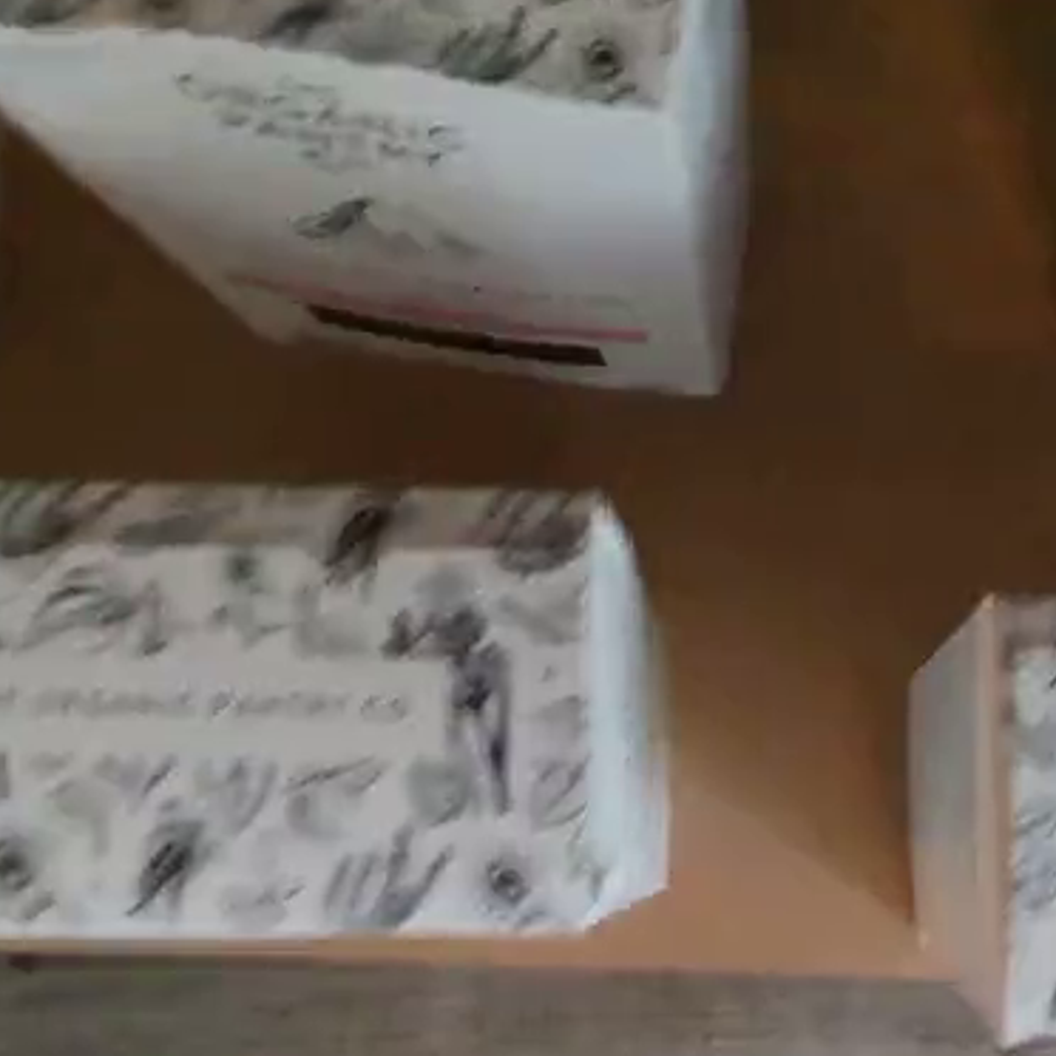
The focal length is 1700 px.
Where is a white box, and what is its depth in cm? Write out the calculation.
Location: (126, 713)
Endpoints: (239, 489), (239, 941)
Size in pixels = 941 - 489 = 452 px
Real size ≈ 6.5 cm
Depth = focal length × real size / size in pixels = 1700 × 6.5 / 452 = 24.4 cm
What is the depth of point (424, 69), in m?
0.26
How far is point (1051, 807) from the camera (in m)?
0.24
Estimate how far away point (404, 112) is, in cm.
27.5
